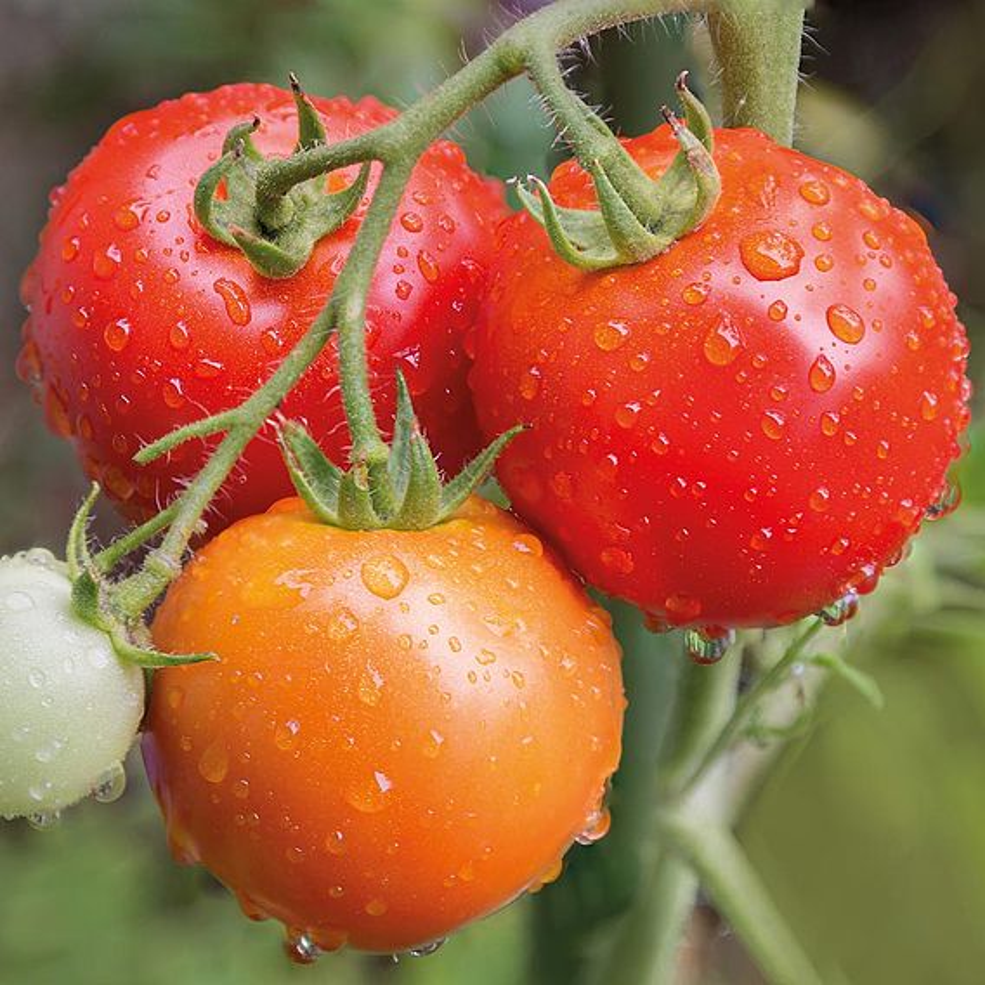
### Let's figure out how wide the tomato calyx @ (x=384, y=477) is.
About 1.0 inches across.

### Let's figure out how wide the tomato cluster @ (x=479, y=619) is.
About 5.4 inches across.

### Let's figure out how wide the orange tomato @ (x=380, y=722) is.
About 2.5 inches across.

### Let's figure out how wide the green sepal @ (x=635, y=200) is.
About 1.0 inches across.

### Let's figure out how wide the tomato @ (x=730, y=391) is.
About 2.6 inches across.

